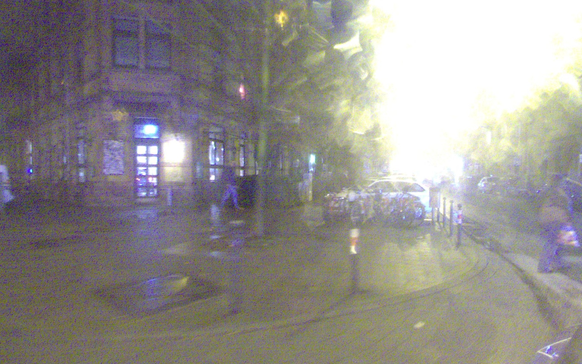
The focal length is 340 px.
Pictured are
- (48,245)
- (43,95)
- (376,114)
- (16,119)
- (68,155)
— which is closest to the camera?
(48,245)

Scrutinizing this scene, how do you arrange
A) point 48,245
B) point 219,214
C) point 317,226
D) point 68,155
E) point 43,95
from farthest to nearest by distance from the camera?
point 43,95 → point 68,155 → point 219,214 → point 317,226 → point 48,245

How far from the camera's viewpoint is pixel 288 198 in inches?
579

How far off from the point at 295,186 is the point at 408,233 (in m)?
7.45

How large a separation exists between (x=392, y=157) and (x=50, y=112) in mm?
69265

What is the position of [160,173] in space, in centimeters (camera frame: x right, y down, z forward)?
(-559, -35, 1445)

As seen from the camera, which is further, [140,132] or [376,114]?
[376,114]

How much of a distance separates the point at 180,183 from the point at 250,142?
7.07 meters

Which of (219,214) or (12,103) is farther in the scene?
(12,103)

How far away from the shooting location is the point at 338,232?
8.62 m

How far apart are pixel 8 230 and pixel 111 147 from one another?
20.3ft

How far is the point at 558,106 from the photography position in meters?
27.6

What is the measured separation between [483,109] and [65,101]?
2097 inches

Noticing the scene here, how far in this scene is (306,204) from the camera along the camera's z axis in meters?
15.7

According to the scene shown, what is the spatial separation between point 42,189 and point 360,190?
19074mm

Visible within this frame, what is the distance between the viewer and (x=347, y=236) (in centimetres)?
826

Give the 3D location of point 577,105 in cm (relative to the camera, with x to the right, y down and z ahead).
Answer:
(1963, -504, 2477)

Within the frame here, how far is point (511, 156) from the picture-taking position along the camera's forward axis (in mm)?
38511

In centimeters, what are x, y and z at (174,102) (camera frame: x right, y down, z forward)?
(-469, -306, 1357)

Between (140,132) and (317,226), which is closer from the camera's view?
(317,226)

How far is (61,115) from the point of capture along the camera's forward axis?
1706 centimetres

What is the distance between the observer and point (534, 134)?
32184 mm

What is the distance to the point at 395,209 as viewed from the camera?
1091cm
